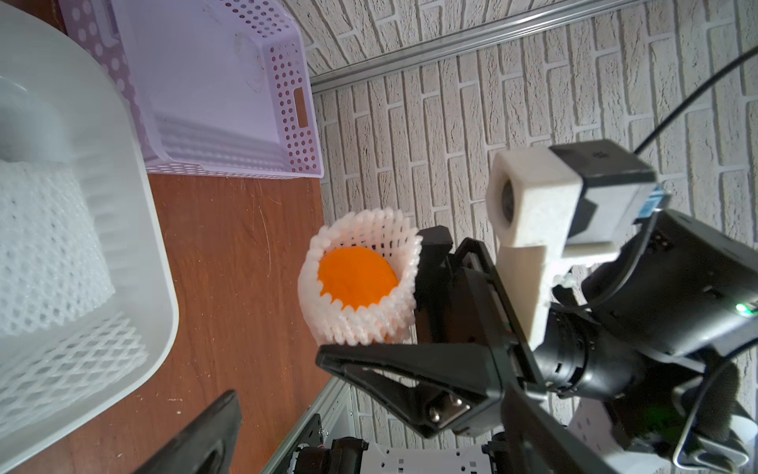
in-plane offset from the tool axis to the white basket seen at (80, 127) (millimeters):
left by 235, up by 71
tool tip to the white basket seen at (80, 127) along axis (millimeters):
169
